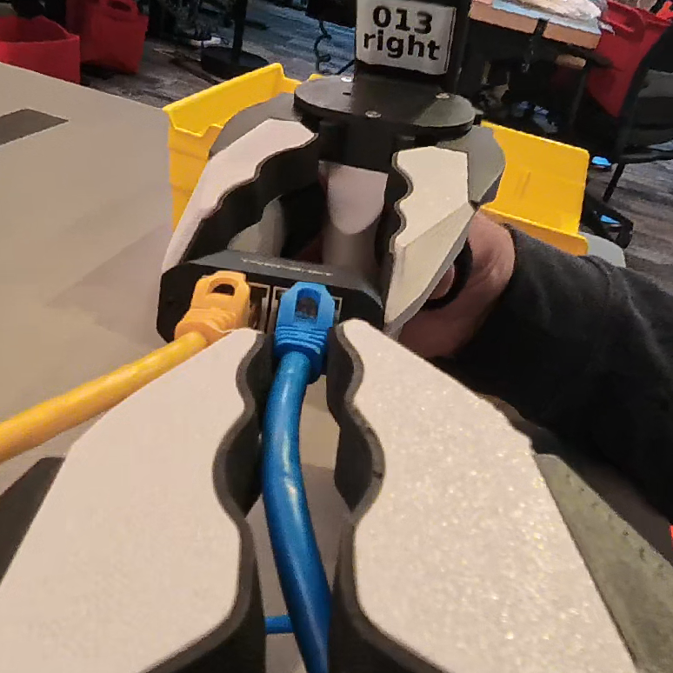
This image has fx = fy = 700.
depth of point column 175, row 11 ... 3.753 m.
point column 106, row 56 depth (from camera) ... 3.408 m.
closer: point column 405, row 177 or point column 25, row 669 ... Point column 25, row 669.
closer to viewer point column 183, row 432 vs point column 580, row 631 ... Point column 580, row 631.
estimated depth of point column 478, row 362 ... 0.365 m.
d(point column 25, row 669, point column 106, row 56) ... 3.768 m.
